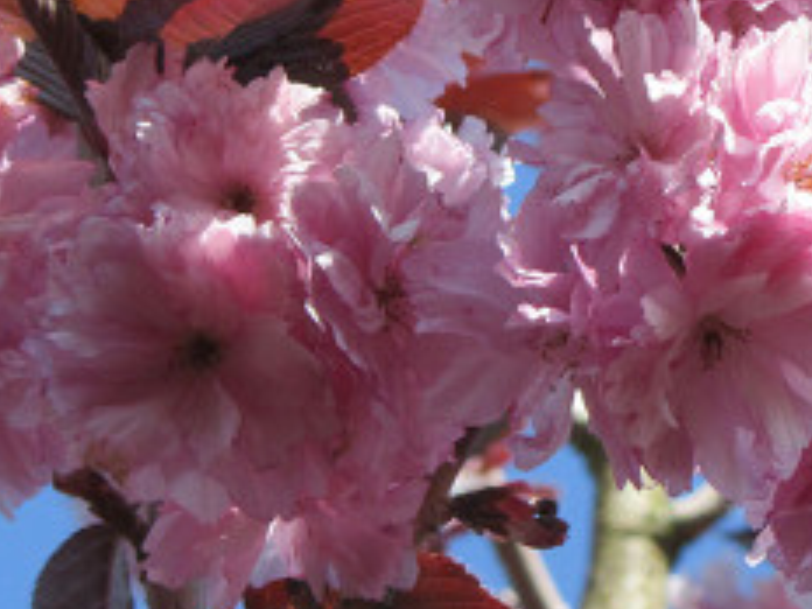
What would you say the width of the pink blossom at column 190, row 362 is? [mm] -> Close to 54 millimetres.
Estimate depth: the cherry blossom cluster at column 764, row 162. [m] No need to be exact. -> Roughly 0.47 metres.
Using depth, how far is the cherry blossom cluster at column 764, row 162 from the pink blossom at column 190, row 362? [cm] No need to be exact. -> Approximately 9 centimetres.
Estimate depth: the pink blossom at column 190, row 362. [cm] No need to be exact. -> Maybe 48 centimetres.
